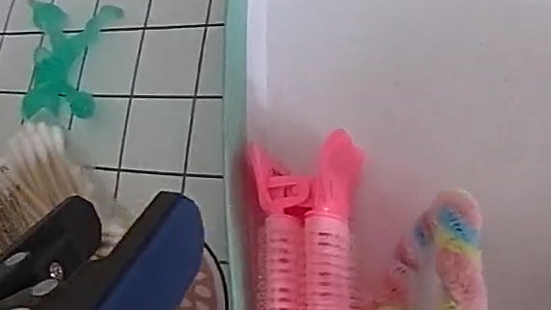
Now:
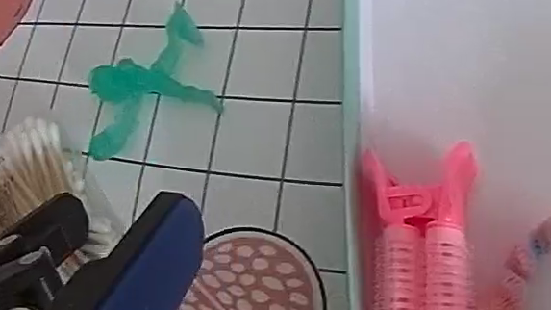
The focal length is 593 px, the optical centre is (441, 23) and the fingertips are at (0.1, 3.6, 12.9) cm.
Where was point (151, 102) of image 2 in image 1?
[67, 105]
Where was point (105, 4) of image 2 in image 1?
[28, 13]
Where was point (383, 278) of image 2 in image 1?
[265, 268]
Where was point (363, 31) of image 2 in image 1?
[252, 24]
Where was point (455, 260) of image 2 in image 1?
[332, 249]
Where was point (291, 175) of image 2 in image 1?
[193, 169]
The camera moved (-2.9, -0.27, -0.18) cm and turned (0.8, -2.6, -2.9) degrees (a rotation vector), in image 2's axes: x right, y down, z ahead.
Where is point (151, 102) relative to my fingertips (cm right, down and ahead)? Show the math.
In image 1: (67, 105)
Lens distortion: too large to triangulate
Depth by eye: about 21.2 cm
Right of the camera: about -11.4 cm
Down from the camera: about 3.1 cm
From the fingertips = (right, down, depth) - fingertips = (-11.4, 3.1, 21.2) - (0.1, 3.6, 12.9) = (-11.5, -0.5, 8.3) cm
Between the fingers? no
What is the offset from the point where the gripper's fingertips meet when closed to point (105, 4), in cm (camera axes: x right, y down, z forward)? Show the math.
In image 1: (28, 13)
Lens distortion: too large to triangulate
Depth by eye: about 23.8 cm
Right of the camera: about -15.3 cm
Down from the camera: about -0.9 cm
From the fingertips = (right, down, depth) - fingertips = (-15.3, -0.9, 23.8) - (0.1, 3.6, 12.9) = (-15.4, -4.5, 10.9) cm
Between the fingers? no
